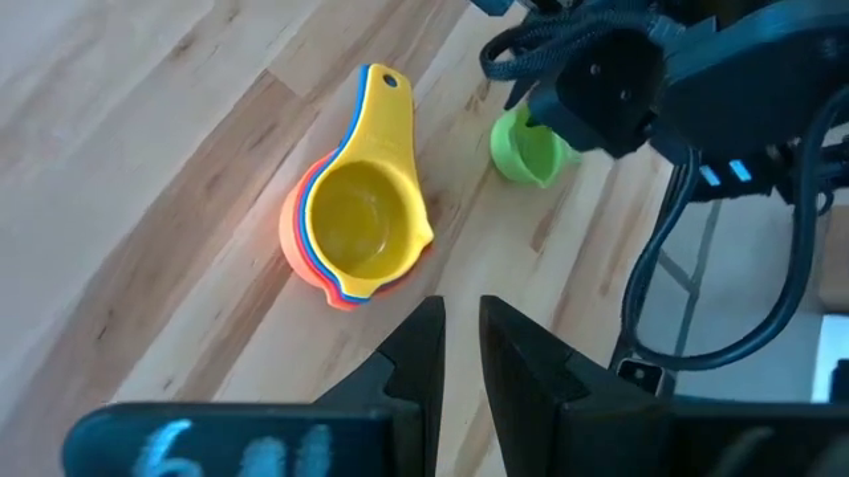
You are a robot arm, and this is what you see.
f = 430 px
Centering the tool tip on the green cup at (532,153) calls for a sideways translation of 8 centimeters right.
